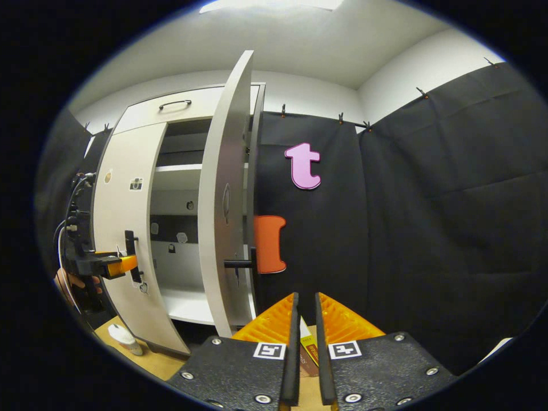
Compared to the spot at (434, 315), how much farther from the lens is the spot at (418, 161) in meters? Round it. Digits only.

0.23

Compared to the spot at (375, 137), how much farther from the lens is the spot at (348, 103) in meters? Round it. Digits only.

0.91

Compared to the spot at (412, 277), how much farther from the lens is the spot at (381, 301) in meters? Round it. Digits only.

0.14

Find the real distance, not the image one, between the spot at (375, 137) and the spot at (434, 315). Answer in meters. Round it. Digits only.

1.16

